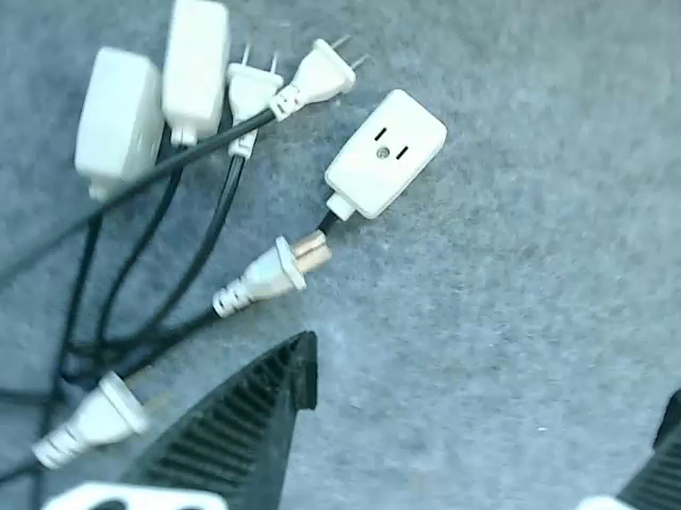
What is the true 3D distance from the socket @ 385,153 to the point at 213,169 in millimeters?
=> about 74 mm
Estimate, in the real 3D scene, the distance from the point at 308,43 to the plug @ 266,279. Give it in millimeters.
=> about 105 mm
The socket @ 385,153 is how far from the camera in millimeters?
=> about 185 mm
I need to know: is the point at 557,339 nearer the camera than the plug @ 266,279 is? (yes/no)
=> no
How much distance separates the camera from the point at 375,308 in millimeters?
=> about 204 mm
From where this photo was taken, how far away is the point at 213,169 in millimeters?
=> about 204 mm
I need to know if the point at 51,223 is closer than 110 mm to the camera. (yes/no)
=> no
